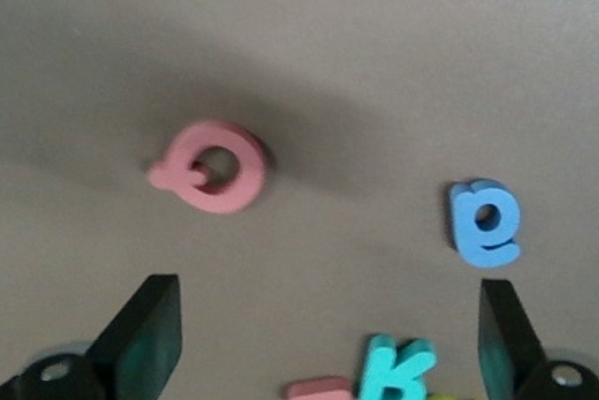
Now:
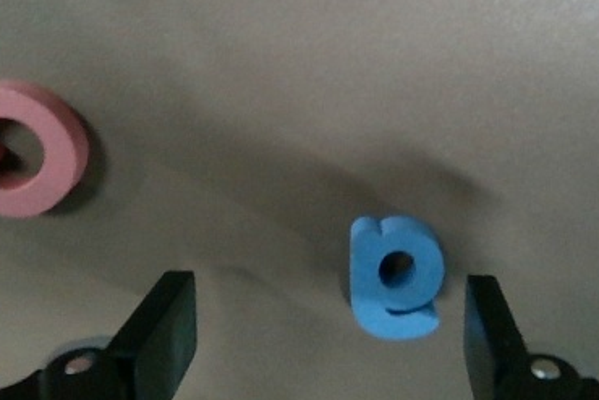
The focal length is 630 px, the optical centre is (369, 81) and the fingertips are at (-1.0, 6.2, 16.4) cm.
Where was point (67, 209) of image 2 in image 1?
[257, 204]
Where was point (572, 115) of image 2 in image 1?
[596, 95]
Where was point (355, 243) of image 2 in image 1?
[455, 202]
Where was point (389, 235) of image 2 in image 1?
[479, 193]
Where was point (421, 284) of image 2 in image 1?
[505, 225]
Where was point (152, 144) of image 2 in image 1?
[308, 152]
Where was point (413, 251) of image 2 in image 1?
[497, 203]
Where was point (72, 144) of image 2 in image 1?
[257, 160]
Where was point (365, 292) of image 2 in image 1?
[466, 236]
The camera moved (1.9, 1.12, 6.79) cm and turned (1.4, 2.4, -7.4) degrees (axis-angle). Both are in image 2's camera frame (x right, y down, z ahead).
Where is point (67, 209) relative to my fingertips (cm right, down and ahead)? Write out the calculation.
Same point in image 1: (257, 204)
Lens distortion: small
Corrected for the turn = (257, 204) rotated by (-1.4, -2.4, 7.4) degrees = (213, 204)
Parallax in x = 213 - 67 = 146 px
Pixels from centre = 213 - 369 = -156 px
Depth = (focal length × move right - pixels from centre × move ahead) / parallax = (630 × 1.9 - (-156) × 6.79) / 146 = (1197 - (-1059.24)) / 146 = 2256.24 / 146 = 15.5 cm
Right of the camera = (x - centre x) × depth / focal length = (67 - 369) × 15.5 / 630 = -7.4 cm
Down from the camera = (y - centre y) × depth / focal length = (209 - 81) × 15.5 / 630 = 3.1 cm
Offset = (right, down, depth) - fingertips = (-7.4, 3.1, 15.5) - (-1.0, 6.2, 16.4) = (-6.4, -3.1, -0.9) cm
Between the fingers? no
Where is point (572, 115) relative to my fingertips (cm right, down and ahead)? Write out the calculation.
Same point in image 1: (596, 95)
Lens distortion: small
Corrected for the turn = (596, 95) rotated by (-1.4, -2.4, 7.4) degrees = (562, 137)
Parallax in y = 137 - 115 = 22 px
Pixels from centre = 137 - 81 = 56 px
Depth = (focal length × move down - pixels from centre × move ahead) / parallax = (630 × 1.12 - 56 × 6.79) / 22 = (705.6 - 380.24) / 22 = 325.36 / 22 = 14.8 cm
Right of the camera = (x - centre x) × depth / focal length = (572 - 369) × 14.8 / 630 = 4.8 cm
Down from the camera = (y - centre y) × depth / focal length = (115 - 81) × 14.8 / 630 = 0.8 cm
Offset = (right, down, depth) - fingertips = (4.8, 0.8, 14.8) - (-1.0, 6.2, 16.4) = (5.8, -5.4, -1.6) cm
Between the fingers? no
